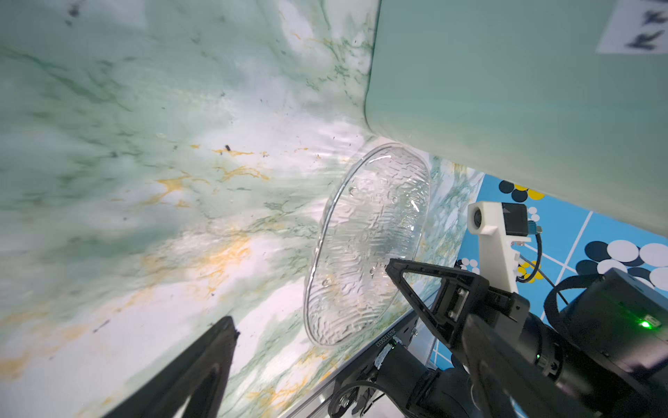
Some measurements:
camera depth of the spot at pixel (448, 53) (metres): 0.127
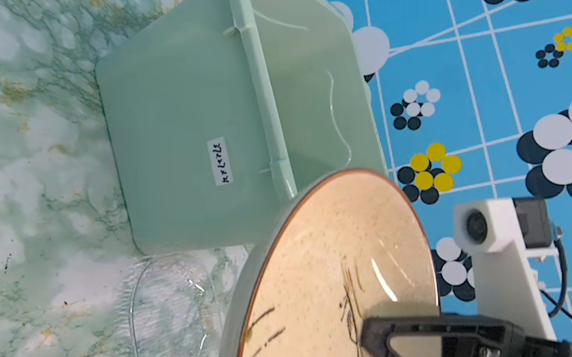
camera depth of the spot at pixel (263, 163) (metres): 0.370
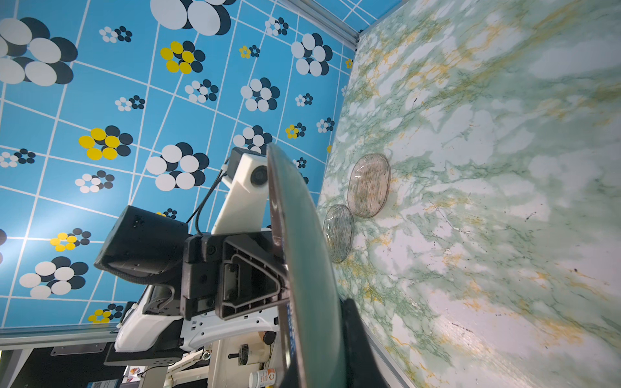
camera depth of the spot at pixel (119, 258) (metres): 0.200
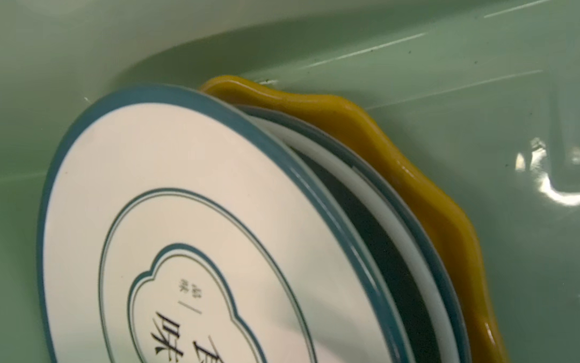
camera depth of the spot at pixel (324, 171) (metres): 0.109
